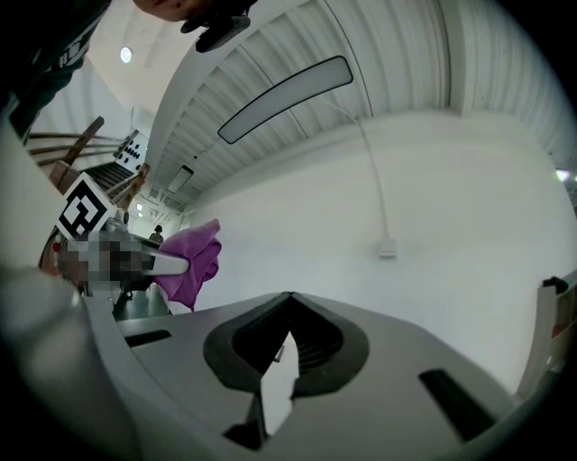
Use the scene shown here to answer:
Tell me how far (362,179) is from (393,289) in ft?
2.202

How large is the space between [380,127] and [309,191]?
2.892 feet

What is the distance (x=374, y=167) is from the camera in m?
0.800

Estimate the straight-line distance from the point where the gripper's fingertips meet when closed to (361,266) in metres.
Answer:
0.634

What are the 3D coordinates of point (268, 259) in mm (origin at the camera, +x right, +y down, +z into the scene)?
(-163, 231, 929)

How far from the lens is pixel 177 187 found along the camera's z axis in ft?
6.286

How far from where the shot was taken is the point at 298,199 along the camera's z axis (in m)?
1.025

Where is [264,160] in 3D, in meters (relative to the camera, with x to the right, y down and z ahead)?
(-0.343, -0.842, 1.618)

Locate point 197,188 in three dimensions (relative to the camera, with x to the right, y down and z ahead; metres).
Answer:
(-1.957, -0.800, 2.470)

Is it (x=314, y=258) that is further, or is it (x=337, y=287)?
(x=314, y=258)

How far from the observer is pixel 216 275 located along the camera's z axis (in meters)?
1.165

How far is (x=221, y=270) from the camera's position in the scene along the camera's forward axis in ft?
3.782

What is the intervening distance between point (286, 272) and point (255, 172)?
1.304 meters

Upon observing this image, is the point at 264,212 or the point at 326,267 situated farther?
the point at 264,212

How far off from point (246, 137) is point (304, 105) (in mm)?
763

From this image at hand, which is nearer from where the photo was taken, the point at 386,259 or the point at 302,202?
the point at 386,259

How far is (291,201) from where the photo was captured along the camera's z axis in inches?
41.45

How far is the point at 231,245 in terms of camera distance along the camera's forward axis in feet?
4.016

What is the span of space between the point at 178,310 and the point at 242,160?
2.230 metres

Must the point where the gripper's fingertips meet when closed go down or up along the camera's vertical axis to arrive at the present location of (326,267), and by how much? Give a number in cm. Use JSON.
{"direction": "down", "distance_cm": 16.8}

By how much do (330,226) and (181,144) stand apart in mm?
2214

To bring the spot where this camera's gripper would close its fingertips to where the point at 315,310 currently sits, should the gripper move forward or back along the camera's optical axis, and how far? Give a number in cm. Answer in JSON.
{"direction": "back", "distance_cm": 2.7}

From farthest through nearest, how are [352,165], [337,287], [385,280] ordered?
[352,165]
[337,287]
[385,280]

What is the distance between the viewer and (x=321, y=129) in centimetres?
125.7

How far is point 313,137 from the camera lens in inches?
51.48

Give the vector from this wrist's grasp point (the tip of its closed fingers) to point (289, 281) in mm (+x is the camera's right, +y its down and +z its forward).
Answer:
(-3, 272, 671)

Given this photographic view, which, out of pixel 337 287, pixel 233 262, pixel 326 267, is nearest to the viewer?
pixel 337 287
